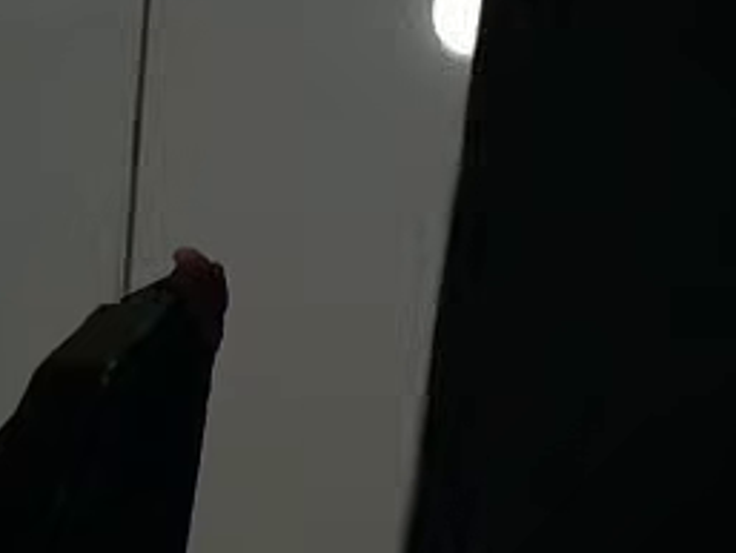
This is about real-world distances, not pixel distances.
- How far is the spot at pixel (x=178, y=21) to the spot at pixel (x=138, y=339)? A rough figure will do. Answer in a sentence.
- The distance of the spot at pixel (x=178, y=21) from the spot at pixel (x=138, y=339) is about 56 centimetres.
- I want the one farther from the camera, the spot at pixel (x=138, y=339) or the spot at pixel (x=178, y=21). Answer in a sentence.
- Ranking the spot at pixel (x=138, y=339) and the spot at pixel (x=178, y=21) by depth, the farther comes out as the spot at pixel (x=178, y=21).
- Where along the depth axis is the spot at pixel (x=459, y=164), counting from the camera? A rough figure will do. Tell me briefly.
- The spot at pixel (x=459, y=164) sits 59 centimetres from the camera.
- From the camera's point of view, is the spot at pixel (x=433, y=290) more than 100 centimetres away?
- no
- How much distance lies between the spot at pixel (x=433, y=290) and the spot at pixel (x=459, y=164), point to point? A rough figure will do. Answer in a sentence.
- The 3D distance between the spot at pixel (x=433, y=290) and the spot at pixel (x=459, y=164) comes to 7 centimetres.
